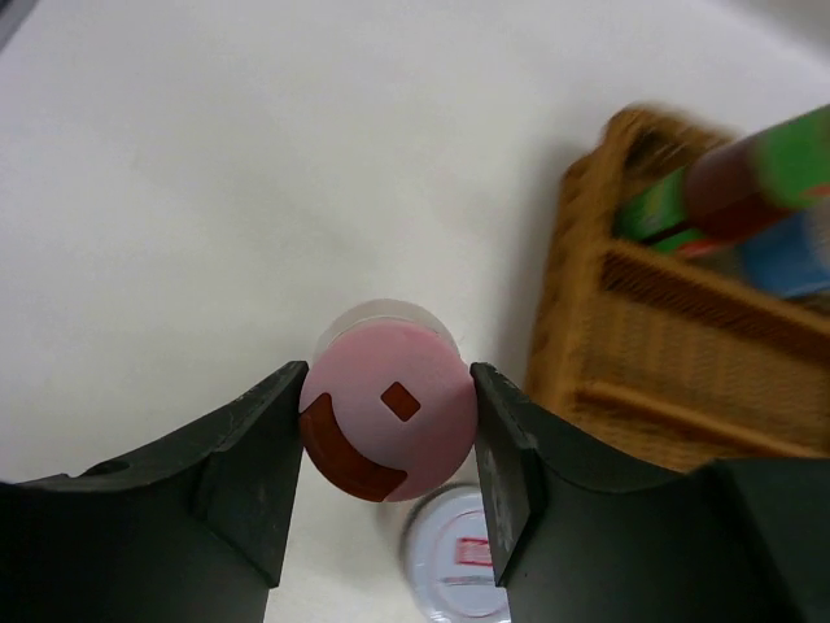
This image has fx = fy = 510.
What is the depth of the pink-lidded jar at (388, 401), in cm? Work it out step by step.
Actual span ≈ 4.4 cm
Edges: (300, 401), (476, 401)
Apparent span = 476 − 300 = 176 px
Distance from the camera = focal length × actual span / apparent span = 510 × 4.4 / 176 = 12.8 cm
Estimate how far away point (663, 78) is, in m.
0.407
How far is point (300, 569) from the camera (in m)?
0.295
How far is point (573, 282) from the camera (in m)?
0.294
